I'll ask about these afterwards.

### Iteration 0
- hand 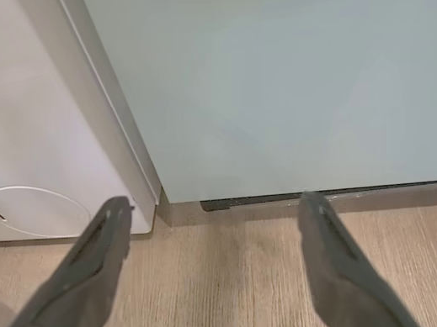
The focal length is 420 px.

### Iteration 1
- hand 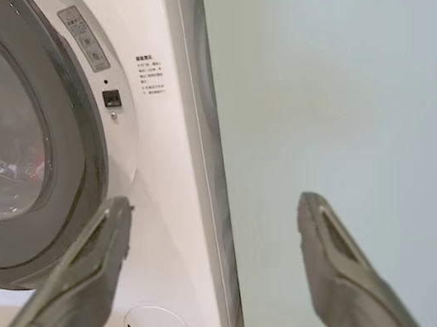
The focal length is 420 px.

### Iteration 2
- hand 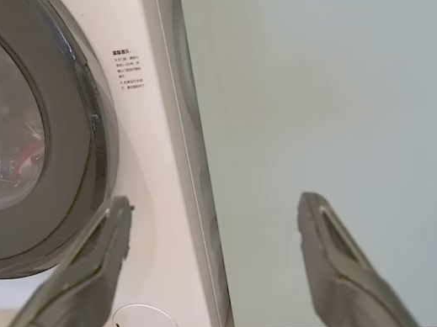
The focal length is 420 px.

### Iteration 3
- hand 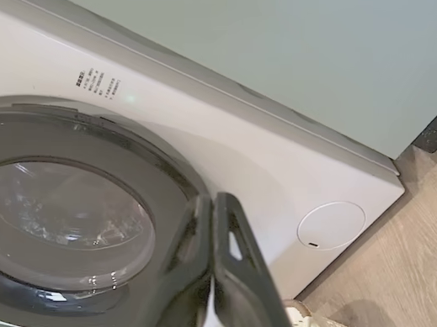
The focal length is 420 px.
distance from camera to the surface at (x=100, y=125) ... 484 mm.
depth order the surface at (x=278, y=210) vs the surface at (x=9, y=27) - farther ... The surface at (x=278, y=210).
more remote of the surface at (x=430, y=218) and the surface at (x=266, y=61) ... The surface at (x=430, y=218).
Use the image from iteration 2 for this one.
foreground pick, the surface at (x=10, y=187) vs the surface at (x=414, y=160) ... The surface at (x=414, y=160).
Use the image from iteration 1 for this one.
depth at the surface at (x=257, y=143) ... 514 mm.
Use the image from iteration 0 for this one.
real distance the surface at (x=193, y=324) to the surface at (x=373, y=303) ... 397 mm.
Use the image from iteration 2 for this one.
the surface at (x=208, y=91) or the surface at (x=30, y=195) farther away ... The surface at (x=30, y=195).
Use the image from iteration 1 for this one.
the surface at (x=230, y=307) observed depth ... 687 mm.
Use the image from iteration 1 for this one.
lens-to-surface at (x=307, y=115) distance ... 490 mm.
